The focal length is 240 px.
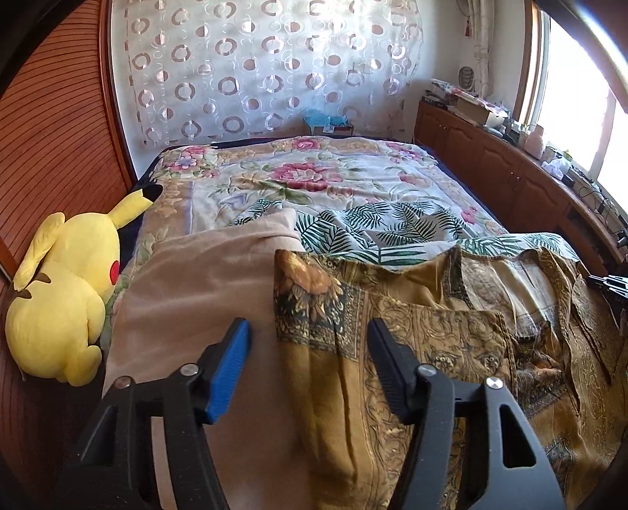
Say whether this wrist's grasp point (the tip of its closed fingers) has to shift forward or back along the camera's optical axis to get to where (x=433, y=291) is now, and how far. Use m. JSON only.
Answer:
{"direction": "forward", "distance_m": 0.054}

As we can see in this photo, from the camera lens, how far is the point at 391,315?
0.147m

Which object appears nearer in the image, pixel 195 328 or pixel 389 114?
pixel 195 328

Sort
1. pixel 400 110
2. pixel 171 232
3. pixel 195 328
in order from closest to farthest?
pixel 195 328 < pixel 171 232 < pixel 400 110

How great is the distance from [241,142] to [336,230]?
814mm

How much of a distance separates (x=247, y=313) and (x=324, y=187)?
2.388ft

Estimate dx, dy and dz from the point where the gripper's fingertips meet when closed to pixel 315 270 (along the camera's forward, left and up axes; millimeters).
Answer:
(4, -4, 31)

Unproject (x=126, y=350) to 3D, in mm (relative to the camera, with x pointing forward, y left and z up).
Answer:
(119, 119, -57)

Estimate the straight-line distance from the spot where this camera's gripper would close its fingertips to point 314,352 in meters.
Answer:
0.023

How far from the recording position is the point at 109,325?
33.5 cm

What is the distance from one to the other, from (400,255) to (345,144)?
1049 mm

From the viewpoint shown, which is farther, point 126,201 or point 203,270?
point 126,201

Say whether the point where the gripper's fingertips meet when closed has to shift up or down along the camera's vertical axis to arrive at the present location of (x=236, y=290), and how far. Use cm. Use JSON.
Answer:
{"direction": "up", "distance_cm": 2.0}

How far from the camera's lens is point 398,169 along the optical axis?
96.8cm

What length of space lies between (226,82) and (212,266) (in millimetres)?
1717

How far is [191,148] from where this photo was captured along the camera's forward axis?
3.081 feet

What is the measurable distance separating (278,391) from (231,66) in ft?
5.926

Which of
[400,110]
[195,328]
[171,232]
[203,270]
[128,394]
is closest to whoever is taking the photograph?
[128,394]

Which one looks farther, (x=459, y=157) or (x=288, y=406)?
(x=459, y=157)

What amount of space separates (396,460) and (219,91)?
1863 millimetres

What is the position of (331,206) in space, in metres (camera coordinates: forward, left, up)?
(0.717, -0.070, 0.172)

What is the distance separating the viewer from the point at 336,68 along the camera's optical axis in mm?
1320

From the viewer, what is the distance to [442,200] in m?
0.825

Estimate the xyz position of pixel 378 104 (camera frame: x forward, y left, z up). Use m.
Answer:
(1.547, -0.555, 1.252)

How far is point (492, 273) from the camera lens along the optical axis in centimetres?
20.1

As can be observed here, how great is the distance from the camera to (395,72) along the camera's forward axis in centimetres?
134.4

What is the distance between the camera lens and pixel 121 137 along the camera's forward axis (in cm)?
64.3
